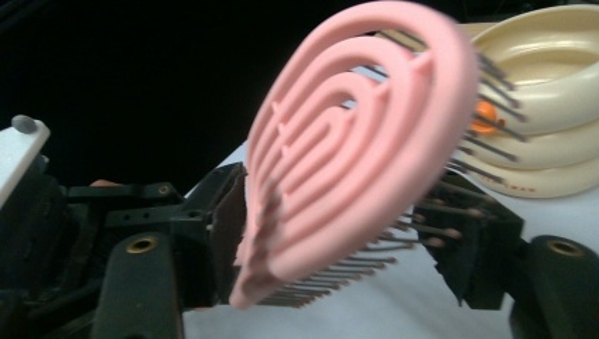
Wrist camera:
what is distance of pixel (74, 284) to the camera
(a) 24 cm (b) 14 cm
(b)
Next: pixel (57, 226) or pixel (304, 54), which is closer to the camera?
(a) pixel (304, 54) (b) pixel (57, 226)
(a)
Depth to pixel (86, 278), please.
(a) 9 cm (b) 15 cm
(b)
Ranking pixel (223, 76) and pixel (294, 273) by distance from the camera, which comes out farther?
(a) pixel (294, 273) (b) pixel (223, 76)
(b)
